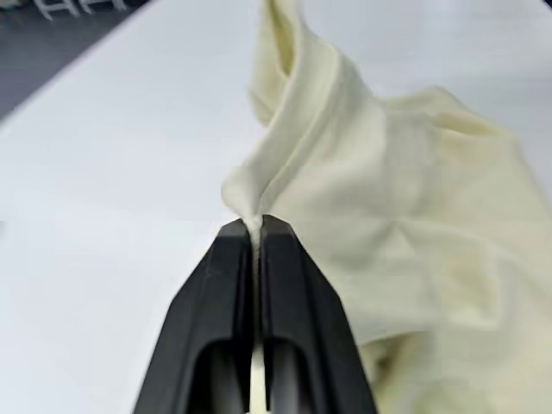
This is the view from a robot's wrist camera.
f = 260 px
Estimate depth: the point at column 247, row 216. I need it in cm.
Approx. 9 cm

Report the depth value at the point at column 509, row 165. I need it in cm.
Approx. 19 cm

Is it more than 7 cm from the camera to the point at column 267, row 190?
Yes

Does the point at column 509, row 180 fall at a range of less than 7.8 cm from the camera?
No

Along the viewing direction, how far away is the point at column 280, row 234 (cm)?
Approx. 8 cm

